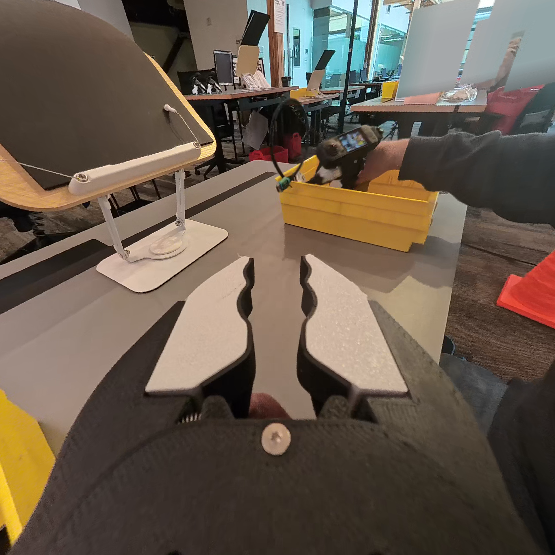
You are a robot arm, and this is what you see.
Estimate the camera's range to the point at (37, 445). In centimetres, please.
20.1
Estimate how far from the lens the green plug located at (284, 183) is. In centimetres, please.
42.9
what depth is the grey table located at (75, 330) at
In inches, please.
13.2
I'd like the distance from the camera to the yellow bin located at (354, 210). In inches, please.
16.8
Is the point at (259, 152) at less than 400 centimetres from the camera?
Yes
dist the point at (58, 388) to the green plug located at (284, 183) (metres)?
0.433
